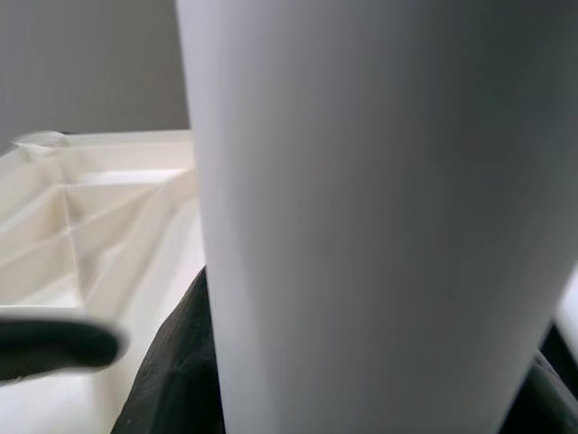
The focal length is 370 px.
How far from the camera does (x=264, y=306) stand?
0.205 feet

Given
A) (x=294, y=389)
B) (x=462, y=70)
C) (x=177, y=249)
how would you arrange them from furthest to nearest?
(x=177, y=249)
(x=294, y=389)
(x=462, y=70)

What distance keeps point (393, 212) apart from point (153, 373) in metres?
0.048

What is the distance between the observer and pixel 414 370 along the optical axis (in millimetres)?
61

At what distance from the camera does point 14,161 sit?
0.395m

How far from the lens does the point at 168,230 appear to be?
11.39 inches

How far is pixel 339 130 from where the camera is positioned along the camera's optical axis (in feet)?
0.162

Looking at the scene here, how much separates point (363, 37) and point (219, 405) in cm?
6.4

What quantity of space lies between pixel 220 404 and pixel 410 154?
5.5 centimetres

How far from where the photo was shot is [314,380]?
0.208ft

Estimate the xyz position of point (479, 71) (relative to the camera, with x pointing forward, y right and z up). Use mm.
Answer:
(45, 24, 17)

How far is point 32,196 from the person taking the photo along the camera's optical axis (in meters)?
0.323

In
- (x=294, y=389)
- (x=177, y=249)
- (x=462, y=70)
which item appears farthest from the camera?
(x=177, y=249)

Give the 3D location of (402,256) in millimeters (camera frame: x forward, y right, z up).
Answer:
(53, 17, -6)

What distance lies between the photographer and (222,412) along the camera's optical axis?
6.8 centimetres

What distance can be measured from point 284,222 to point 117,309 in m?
0.186

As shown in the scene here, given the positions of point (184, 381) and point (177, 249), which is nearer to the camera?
point (184, 381)

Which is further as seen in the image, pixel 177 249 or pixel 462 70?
pixel 177 249

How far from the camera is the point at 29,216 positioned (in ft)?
0.969

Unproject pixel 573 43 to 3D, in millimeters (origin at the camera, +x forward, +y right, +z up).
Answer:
(47, 37, 22)

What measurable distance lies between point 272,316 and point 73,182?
35.5cm

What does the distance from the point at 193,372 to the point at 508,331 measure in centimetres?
5.4
